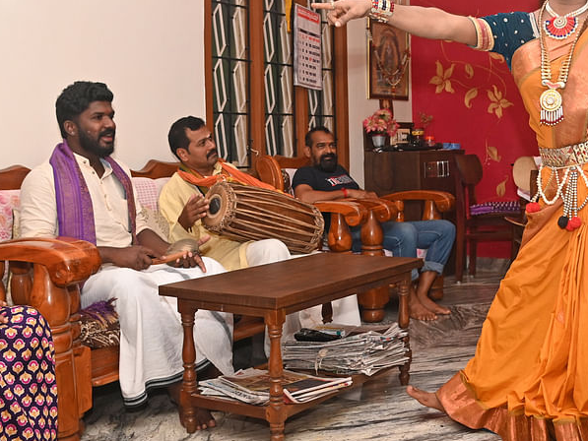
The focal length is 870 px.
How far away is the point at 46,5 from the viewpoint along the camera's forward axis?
3.96 m

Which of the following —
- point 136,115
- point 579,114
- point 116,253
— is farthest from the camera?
point 136,115

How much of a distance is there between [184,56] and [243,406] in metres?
2.32

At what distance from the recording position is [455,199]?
602 centimetres

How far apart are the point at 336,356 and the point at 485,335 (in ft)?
2.32

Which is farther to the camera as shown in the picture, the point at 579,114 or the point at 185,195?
the point at 185,195

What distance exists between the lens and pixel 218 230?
3.78 meters

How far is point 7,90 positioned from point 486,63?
394cm

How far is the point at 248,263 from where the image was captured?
12.9 ft

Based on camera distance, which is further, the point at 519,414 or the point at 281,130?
the point at 281,130

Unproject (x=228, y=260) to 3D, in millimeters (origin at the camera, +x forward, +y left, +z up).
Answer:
(3995, 290, -175)

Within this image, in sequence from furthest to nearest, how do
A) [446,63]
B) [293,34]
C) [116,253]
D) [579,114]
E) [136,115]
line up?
[446,63] → [293,34] → [136,115] → [116,253] → [579,114]

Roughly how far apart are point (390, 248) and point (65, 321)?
2.41 metres

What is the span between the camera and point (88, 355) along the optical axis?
10.0 ft

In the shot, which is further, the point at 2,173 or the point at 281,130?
the point at 281,130

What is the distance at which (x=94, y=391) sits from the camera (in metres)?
3.59

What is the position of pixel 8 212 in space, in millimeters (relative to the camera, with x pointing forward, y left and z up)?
(3564, 1108, 40)

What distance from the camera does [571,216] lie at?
2713 mm

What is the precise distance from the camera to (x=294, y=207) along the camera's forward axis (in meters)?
4.04

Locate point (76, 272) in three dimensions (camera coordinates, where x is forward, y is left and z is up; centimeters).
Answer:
(287, 68, -16)

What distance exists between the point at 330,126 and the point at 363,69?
1.89ft

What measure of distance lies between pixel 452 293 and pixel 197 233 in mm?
2131

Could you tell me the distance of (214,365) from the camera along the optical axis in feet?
11.5
